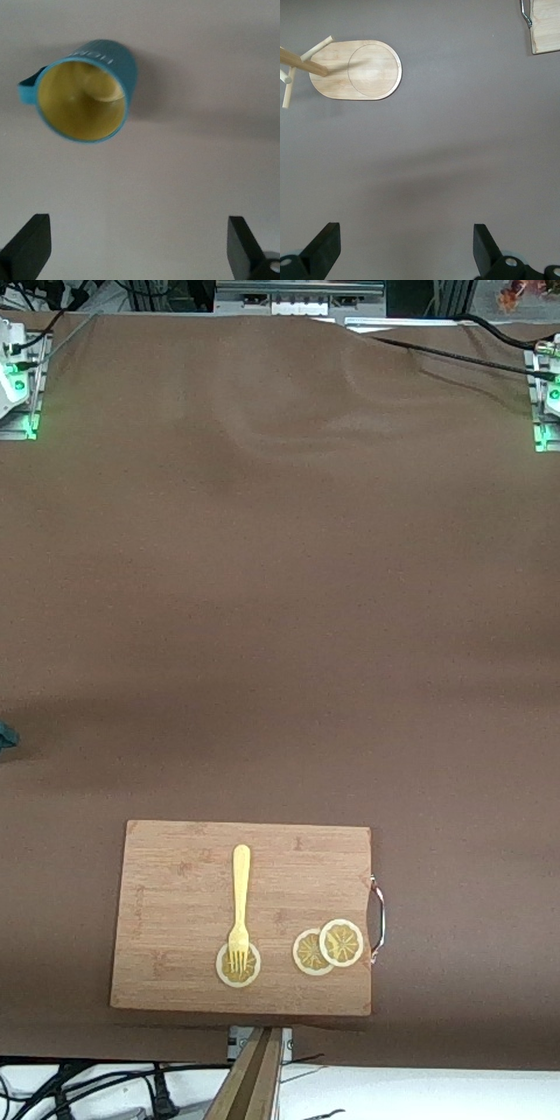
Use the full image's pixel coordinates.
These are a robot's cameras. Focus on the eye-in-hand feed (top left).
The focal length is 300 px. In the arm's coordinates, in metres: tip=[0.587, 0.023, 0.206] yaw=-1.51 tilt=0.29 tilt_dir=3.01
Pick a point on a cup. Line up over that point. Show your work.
Cup: at (85, 91)
Going straight down, the gripper lands at: (161, 92)
Offset right in the image ≈ -0.091 m
Offset up in the image ≈ 0.002 m
Image right, in the arm's axes = (cos(yaw), sin(yaw)) = (cos(-1.51), sin(-1.51)) = (0.061, -0.998)
Image up, in the arm's axes = (-sin(yaw), cos(yaw)) = (0.998, 0.061)
Move = offset right × image right + offset up × image up = -0.091 × (0.061, -0.998) + 0.002 × (0.998, 0.061) = (-0.004, 0.091) m
Goal = tip + move = (0.587, 0.023) + (-0.004, 0.091) = (0.583, 0.114) m
Distance to move = √((-0.004)² + 0.091²) = 0.091 m
Lined up before the move (within 0.02 m)? 0.091 ≥ 0.02, so no
